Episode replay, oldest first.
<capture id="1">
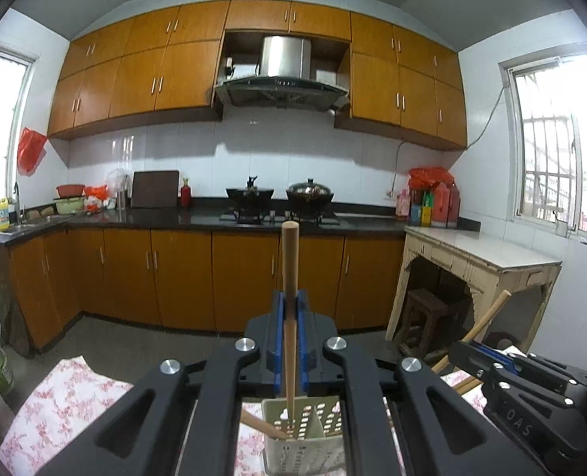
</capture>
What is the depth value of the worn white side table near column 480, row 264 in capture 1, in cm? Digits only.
75

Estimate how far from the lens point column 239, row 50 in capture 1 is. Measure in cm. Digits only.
146

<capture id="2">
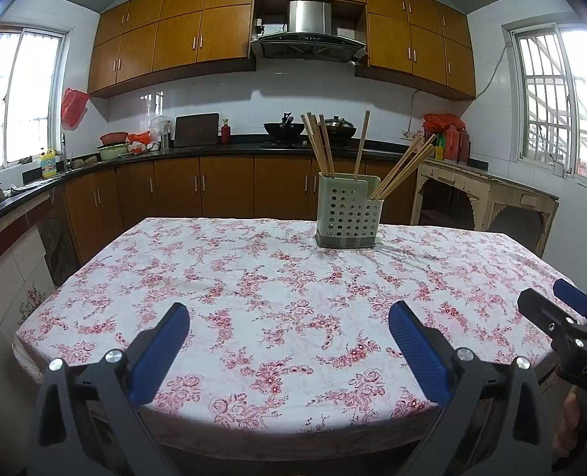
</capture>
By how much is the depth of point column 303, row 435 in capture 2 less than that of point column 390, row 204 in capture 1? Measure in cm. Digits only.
182

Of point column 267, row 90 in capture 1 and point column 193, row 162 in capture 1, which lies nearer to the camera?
point column 267, row 90 in capture 1

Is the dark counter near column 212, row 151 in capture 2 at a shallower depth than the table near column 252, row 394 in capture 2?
No

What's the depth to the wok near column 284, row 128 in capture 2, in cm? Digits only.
160

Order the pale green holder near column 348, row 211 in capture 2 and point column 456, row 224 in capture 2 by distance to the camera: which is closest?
pale green holder near column 348, row 211 in capture 2

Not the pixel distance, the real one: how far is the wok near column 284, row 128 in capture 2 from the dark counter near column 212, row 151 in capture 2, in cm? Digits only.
53

